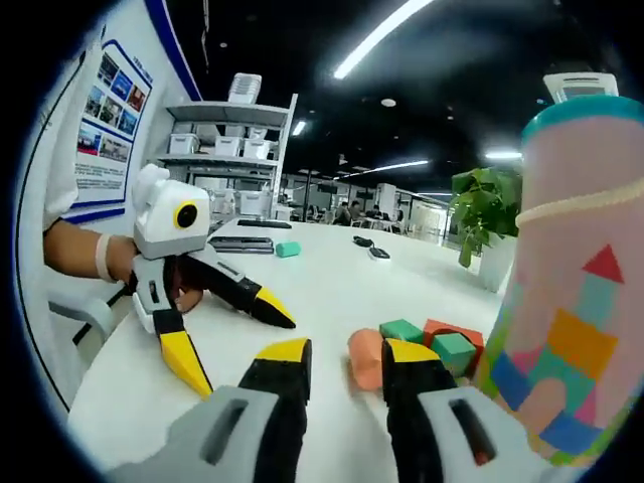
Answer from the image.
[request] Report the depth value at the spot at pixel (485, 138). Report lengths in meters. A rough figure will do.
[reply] About 2.82 m.
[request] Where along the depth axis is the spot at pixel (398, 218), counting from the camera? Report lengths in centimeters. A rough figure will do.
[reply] Somewhere near 593 cm.
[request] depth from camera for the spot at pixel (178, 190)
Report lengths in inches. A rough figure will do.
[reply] 6 in, roughly.
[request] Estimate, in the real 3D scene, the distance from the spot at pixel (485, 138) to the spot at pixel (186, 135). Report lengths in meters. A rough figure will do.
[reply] Best guess: 4.49 m.
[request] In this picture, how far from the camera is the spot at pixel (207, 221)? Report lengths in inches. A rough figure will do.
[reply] Around 7 in.
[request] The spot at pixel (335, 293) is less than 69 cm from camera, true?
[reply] yep
